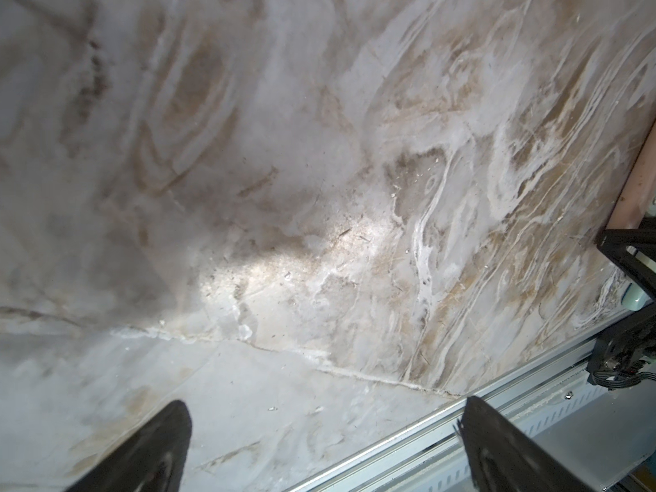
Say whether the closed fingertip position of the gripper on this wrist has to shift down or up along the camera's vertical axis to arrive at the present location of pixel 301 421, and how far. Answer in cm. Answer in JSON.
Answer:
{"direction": "down", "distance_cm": 4.8}

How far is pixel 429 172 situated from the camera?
136 mm

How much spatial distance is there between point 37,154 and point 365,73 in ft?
0.368

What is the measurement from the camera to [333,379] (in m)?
0.164

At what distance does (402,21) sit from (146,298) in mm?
142

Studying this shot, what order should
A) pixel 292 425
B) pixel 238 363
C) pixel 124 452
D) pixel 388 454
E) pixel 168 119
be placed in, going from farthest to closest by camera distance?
pixel 388 454 > pixel 292 425 > pixel 238 363 > pixel 168 119 > pixel 124 452

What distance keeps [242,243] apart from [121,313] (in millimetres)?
54

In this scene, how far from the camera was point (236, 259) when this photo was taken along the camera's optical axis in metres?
0.117

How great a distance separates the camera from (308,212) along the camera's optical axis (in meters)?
0.121

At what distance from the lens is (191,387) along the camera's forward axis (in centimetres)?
13.2

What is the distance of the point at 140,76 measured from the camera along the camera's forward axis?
8.6 cm

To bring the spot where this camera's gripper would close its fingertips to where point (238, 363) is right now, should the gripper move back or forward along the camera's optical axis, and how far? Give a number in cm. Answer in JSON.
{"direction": "forward", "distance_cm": 4.3}

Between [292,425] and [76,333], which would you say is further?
[292,425]

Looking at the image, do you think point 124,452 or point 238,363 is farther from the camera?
point 238,363

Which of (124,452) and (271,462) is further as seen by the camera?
(271,462)

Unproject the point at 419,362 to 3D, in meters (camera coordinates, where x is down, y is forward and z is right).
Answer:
(0.075, 0.188, 0.062)

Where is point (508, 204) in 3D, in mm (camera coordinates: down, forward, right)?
(-22, 163, 105)

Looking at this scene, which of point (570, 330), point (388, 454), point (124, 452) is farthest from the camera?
point (570, 330)

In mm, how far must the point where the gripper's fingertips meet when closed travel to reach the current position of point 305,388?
71

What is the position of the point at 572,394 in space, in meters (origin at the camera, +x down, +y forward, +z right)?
(0.151, 0.298, 0.266)

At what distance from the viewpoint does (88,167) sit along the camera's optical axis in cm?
8.9

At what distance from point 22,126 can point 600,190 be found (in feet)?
0.961

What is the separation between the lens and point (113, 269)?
102mm

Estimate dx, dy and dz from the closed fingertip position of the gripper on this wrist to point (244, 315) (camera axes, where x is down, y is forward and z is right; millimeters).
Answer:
(-23, 35, -38)

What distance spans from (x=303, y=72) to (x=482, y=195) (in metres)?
0.112

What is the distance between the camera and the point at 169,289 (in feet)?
0.367

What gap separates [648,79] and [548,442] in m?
0.367
